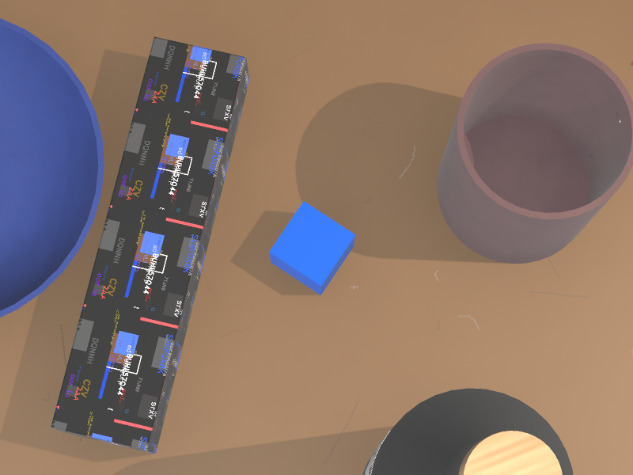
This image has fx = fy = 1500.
- Looking at this photo, what's the depth of the box located at x=153, y=246? (in mm)
= 730
- Estimate depth: the cube located at x=312, y=248. (in mm)
= 739
- Kindly provide the distance between the box located at x=153, y=246 and point x=73, y=360. (in mm)
= 67
- please estimate depth for point x=620, y=67
(in mm)
= 788
- Guess how far point x=73, y=360 is from the lens. (in mm)
= 719
- i need the depth for point x=530, y=264
(in mm)
= 769
- Measure how far point x=11, y=307 and the cube located at x=312, y=248 are from each other. (in mm)
= 149
- Give an estimate of the distance between point x=443, y=9 and point x=620, y=67. (in mm)
= 98
